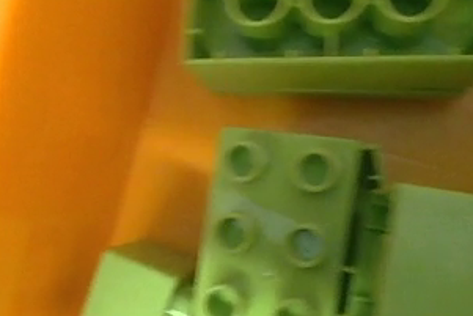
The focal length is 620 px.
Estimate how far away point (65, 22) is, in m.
0.127
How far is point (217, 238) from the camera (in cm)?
14.0
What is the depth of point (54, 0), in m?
0.121
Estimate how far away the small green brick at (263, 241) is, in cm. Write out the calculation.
Real size ≈ 3.1 cm
Edge pixels: (204, 233), (344, 253)
Apparent size = √((344 − 204)² + (253 − 233)²) = 141 px
Depth = focal length × real size ÷ apparent size = 620 × 3.1 ÷ 141 = 13.6 cm
